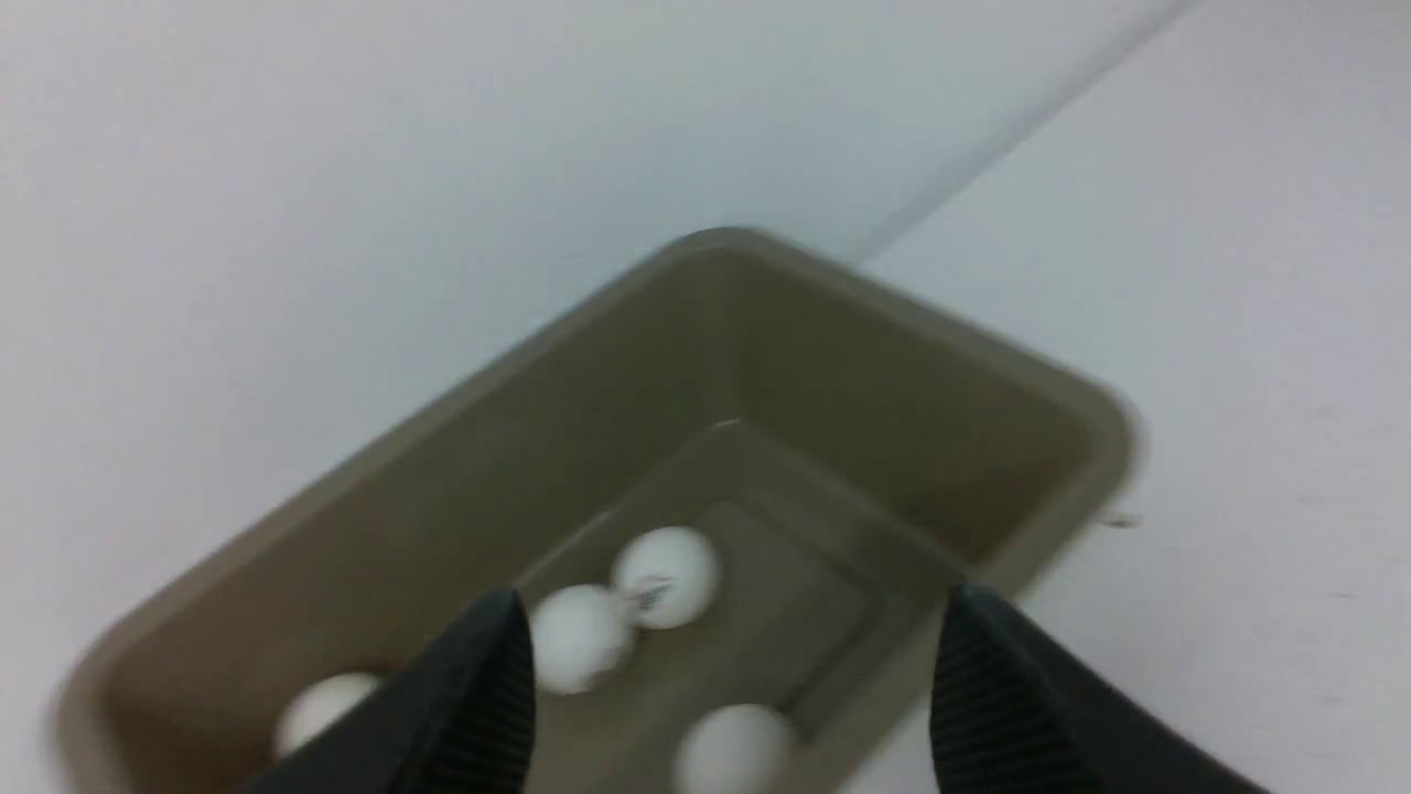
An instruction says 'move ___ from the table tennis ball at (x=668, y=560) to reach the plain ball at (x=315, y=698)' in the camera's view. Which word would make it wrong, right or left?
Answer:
Right
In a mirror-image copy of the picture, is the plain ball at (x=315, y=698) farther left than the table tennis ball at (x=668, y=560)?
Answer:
No
